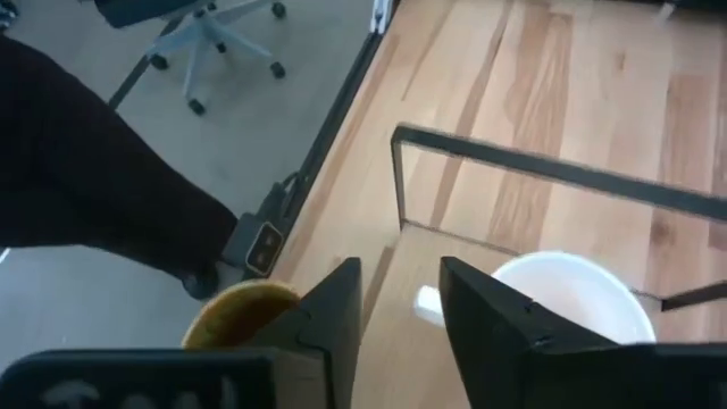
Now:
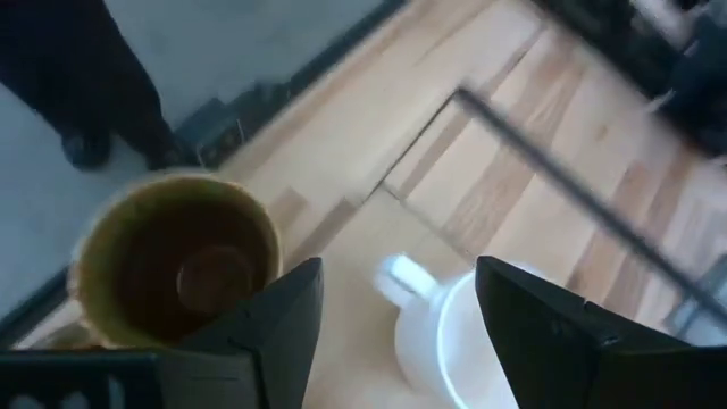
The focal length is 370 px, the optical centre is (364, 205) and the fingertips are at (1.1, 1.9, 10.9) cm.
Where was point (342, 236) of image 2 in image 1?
[389, 280]
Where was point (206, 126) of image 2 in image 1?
[247, 239]
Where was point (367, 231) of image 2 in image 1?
[409, 268]
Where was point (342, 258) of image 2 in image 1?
[394, 301]
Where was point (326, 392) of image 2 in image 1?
out of view
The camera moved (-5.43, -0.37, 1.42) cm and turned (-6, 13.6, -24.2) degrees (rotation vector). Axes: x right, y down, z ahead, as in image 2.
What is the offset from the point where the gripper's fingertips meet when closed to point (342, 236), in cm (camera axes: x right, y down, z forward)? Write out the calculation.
Match in image 1: (389, 280)
Lens distortion: small
Without the rotation = (389, 280) rotated by (6, -13.6, 24.2) degrees = (278, 228)
Parallax in x = 278 - 342 = -64 px
Pixels from centre = 278 - 364 = -86 px
Depth = (focal length · move right - pixels from centre · move ahead) / parallax = (370 · (-5.43) - (-86) · 1.42) / (-64) = (-2009.1 - (-122.12)) / (-64) = -1886.98 / (-64) = 29.5 cm
Right of the camera = (x - centre x) · depth / focal length = (342 - 364) · 29.5 / 370 = -1.8 cm
Down from the camera = (y - centre y) · depth / focal length = (236 - 205) · 29.5 / 370 = 2.5 cm
Offset = (right, down, depth) - fingertips = (-1.8, 2.5, 29.5) - (1.1, 1.9, 10.9) = (-2.9, 0.6, 18.6) cm
If I closed now, would that point be between the fingertips? no
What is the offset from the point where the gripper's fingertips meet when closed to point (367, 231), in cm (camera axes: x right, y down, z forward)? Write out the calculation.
Match in image 1: (409, 268)
Lens distortion: small
Without the rotation = (409, 268) rotated by (6, -13.6, 24.2) degrees = (302, 224)
Parallax in x = 302 - 367 = -65 px
Pixels from centre = 302 - 364 = -62 px
Depth = (focal length · move right - pixels from centre · move ahead) / parallax = (370 · (-5.43) - (-62) · 1.42) / (-65) = (-2009.1 - (-88.04)) / (-65) = -1921.06 / (-65) = 29.6 cm
Right of the camera = (x - centre x) · depth / focal length = (367 - 364) · 29.6 / 370 = 0.2 cm
Down from the camera = (y - centre y) · depth / focal length = (231 - 205) · 29.6 / 370 = 2.1 cm
Offset = (right, down, depth) - fingertips = (0.2, 2.1, 29.6) - (1.1, 1.9, 10.9) = (-0.9, 0.2, 18.7) cm
If I closed now, would that point be between the fingertips? no
